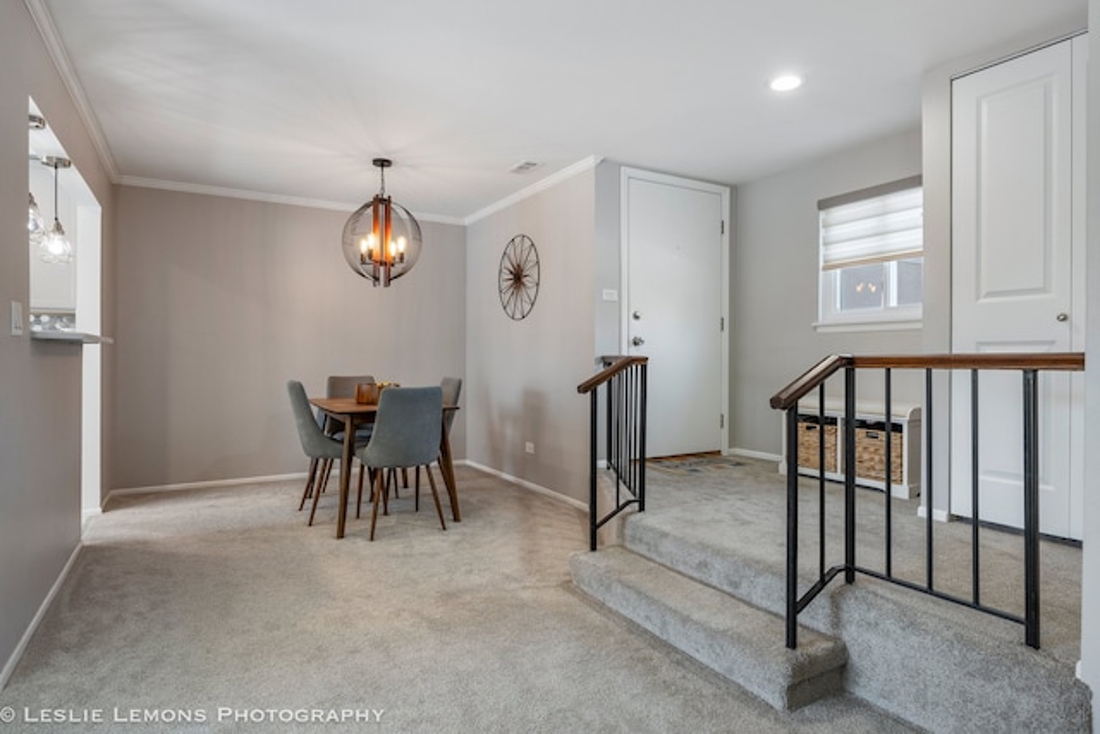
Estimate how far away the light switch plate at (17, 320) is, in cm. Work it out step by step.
Opposite edges: (17, 301), (17, 336)
Physical size: about 12.4 cm
Size in the image = 336 - 301 = 35 px
Focal length: about 620 px
Depth = focal length * physical size / size in the image = 620 * 12.4 / 35 = 219.7 cm
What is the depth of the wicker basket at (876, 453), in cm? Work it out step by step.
Opposite edges: (879, 422), (879, 482)
Physical size: about 35.5 cm
Size in the image = 482 - 422 = 60 px
Depth = focal length * physical size / size in the image = 620 * 35.5 / 60 = 366.8 cm
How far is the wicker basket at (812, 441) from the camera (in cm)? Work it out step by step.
Opposite edges: (816, 416), (816, 470)
Physical size: about 34.8 cm
Size in the image = 470 - 416 = 54 px
Depth = focal length * physical size / size in the image = 620 * 34.8 / 54 = 399.6 cm
